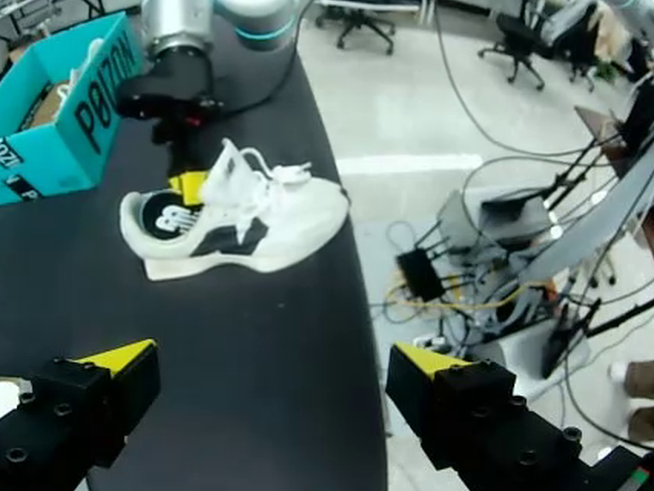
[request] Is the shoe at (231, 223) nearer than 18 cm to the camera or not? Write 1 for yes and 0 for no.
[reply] 0
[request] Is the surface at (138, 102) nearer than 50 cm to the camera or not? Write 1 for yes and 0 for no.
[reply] 1
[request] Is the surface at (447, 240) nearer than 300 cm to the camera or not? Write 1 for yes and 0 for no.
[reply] 1
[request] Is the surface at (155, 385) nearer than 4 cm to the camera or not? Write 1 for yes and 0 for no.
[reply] 0
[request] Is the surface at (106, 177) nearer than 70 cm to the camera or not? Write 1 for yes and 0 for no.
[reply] 1
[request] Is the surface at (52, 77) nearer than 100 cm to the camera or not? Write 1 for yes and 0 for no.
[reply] 1
